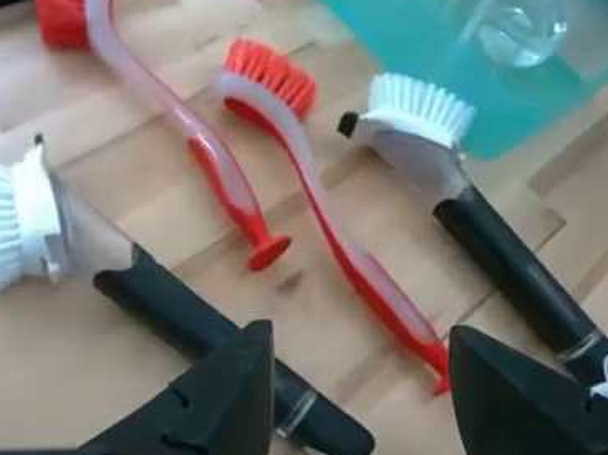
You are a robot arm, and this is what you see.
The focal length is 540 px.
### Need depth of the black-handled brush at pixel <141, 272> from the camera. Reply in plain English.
11.4 inches, roughly.

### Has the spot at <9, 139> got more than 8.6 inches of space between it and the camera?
Yes

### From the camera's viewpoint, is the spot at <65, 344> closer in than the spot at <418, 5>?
Yes

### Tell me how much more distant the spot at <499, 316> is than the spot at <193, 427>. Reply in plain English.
The spot at <499, 316> sits 11.4 inches further back.

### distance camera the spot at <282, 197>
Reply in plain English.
It's roughly 14.7 inches from the lens.

